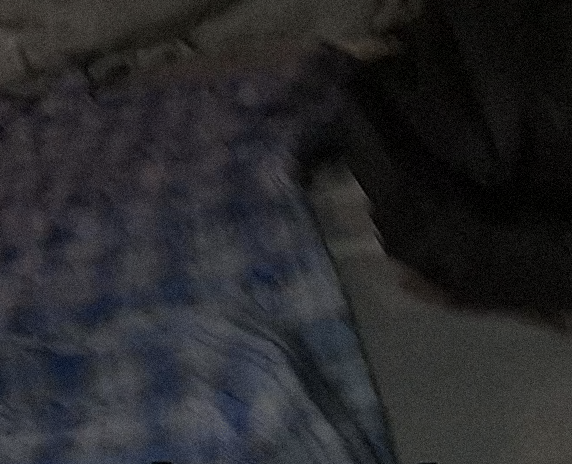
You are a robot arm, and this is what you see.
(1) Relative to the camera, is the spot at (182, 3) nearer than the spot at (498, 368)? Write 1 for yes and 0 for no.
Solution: 0
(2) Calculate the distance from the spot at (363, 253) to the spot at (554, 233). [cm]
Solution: Approximately 10.0 centimeters.
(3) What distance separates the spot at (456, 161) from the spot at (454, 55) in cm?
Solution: Estimated: 5.0 centimeters.
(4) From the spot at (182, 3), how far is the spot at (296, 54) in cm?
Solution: Best guess: 15.1 centimeters.
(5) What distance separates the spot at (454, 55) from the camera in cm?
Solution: 19.3 centimeters or so.
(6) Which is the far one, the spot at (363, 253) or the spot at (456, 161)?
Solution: The spot at (363, 253) sits farther back.
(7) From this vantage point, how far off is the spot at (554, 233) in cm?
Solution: Looks like 16.3 centimeters.
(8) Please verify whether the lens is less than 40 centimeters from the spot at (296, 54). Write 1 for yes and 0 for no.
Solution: 0
